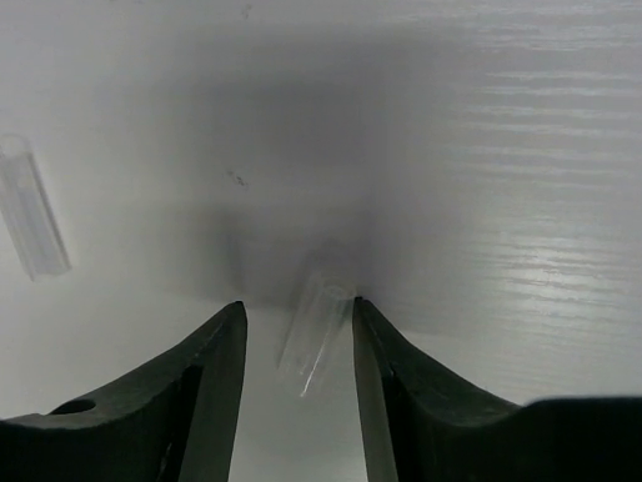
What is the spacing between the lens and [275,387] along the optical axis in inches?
6.62

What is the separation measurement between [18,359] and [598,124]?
206mm

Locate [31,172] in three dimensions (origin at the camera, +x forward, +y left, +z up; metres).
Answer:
(0.150, 0.089, 0.021)

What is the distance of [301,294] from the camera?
152 mm

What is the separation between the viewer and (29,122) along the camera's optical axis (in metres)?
0.143

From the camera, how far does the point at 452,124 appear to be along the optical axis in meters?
0.125

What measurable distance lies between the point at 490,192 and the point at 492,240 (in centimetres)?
1.4

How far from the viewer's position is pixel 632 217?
0.417ft

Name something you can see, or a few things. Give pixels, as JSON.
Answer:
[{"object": "small clear tube", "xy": [316, 332]}]

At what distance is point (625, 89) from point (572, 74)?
0.013 metres

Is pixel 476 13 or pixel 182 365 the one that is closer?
pixel 182 365

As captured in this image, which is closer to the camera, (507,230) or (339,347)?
(507,230)

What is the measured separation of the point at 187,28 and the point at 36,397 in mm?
153

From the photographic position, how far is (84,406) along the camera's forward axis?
7.3 centimetres

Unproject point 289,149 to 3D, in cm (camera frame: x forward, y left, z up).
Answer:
(13.4, 0.9, 2.5)

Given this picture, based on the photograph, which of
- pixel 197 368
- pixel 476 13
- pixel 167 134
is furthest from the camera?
pixel 167 134

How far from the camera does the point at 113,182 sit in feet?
0.482

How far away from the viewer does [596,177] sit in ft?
0.409
